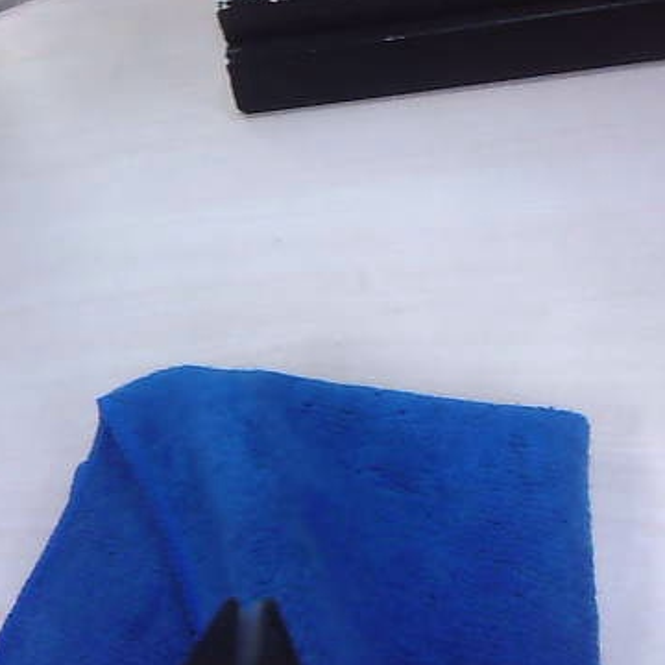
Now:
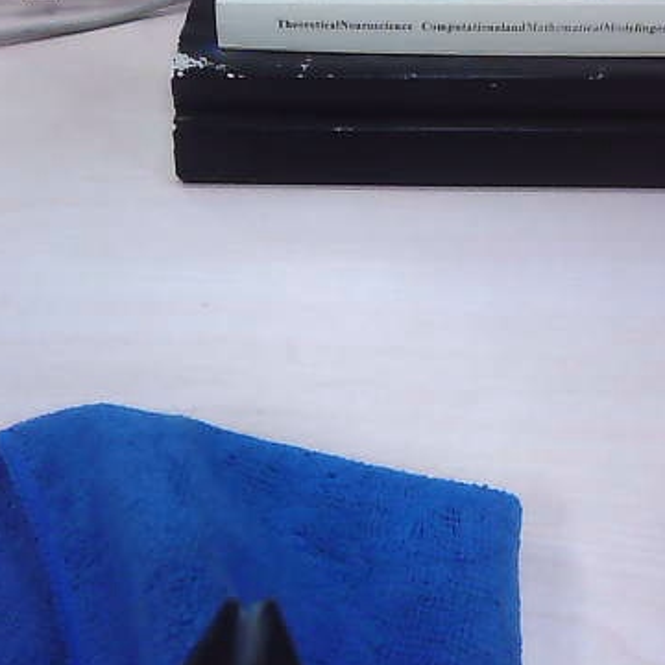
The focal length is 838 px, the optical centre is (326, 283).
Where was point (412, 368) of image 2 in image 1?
[482, 284]
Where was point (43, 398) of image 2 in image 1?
[140, 350]
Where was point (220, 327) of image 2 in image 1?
[293, 263]
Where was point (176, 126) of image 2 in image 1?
[229, 59]
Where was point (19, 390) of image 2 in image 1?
[118, 345]
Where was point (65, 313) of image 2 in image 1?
[150, 264]
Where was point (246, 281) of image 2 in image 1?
[314, 212]
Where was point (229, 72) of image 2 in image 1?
out of view
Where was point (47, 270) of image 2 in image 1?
[128, 223]
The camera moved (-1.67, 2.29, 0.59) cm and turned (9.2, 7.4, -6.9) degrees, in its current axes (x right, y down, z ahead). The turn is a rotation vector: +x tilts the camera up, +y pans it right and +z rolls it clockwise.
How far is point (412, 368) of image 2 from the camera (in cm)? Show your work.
Same point in image 1: (482, 284)
Lens distortion: small
Without the rotation = (482, 284) rotated by (-9.2, -7.4, 6.9) degrees = (364, 431)
Parallax in y = 431 − 368 = 63 px
Pixels from centre = 431 − 283 = 148 px
Depth = (focal length × move down − pixels from centre × move ahead) / parallax = (838 × 2.29 − 148 × 0.59) / 63 = (1919.02 − 87.32) / 63 = 1831.7 / 63 = 29.1 cm
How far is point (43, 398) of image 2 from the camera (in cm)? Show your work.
Same point in image 1: (140, 350)
Lens distortion: small
Without the rotation = (140, 350) rotated by (-9.2, -7.4, 6.9) degrees = (1, 462)
Parallax in y = 462 − 398 = 64 px
Pixels from centre = 462 − 283 = 179 px
Depth = (focal length × move down − pixels from centre × move ahead) / parallax = (838 × 2.29 − 179 × 0.59) / 64 = (1919.02 − 105.61) / 64 = 1813.41 / 64 = 28.3 cm
